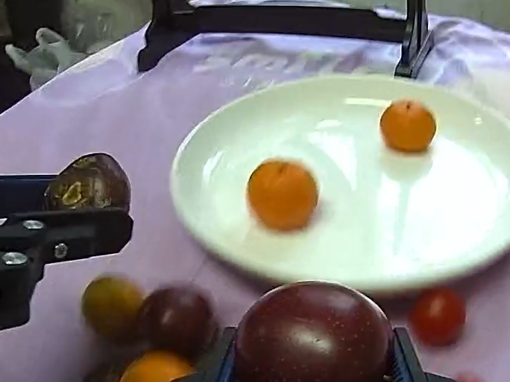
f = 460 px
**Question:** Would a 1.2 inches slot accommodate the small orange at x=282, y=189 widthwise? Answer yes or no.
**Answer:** No.

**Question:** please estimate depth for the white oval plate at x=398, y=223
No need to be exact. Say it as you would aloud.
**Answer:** Twelve inches.

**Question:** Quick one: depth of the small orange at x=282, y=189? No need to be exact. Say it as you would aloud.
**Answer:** Eleven inches.

